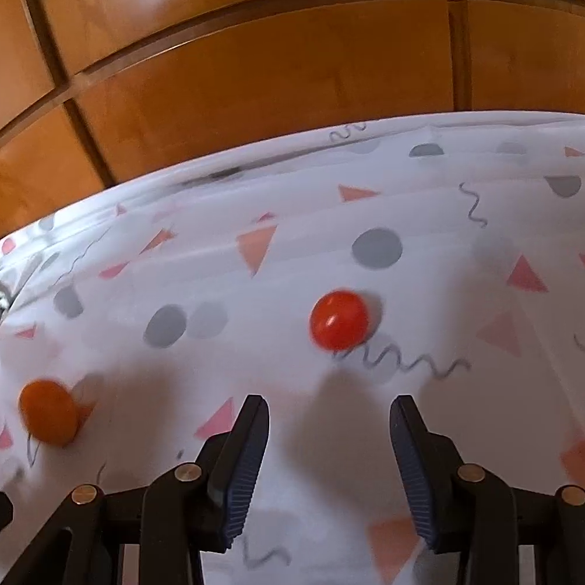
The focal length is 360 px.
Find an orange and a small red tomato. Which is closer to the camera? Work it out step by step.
Orange: at (48, 412), depth ≈ 14.6 cm
Small red tomato: at (339, 320), depth ≈ 16.8 cm
Depths: 14.6 < 16.8
Answer: orange
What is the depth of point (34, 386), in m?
0.149
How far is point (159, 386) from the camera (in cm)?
18.4
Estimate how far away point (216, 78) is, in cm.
27.2
